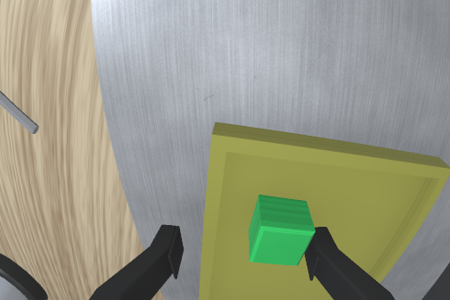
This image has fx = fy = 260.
What's the sideways correction so the jaws line up with the block located at <280, 230>, in cm?
right by 1.6cm
Is the tray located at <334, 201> on the left or right of the gripper as seen in the photo?
[A] left [B] right
B
Quick one: fingertip distance to the driver bit?
[A] 32.7cm [B] 138.6cm [C] 15.9cm [D] 67.3cm
C
lateral/vertical alignment correction for point <45, 155>
[A] left by 11.8cm, then down by 4.1cm [B] right by 11.8cm, then up by 4.1cm [C] right by 11.8cm, then down by 4.1cm [D] left by 11.8cm, then up by 4.1cm
D
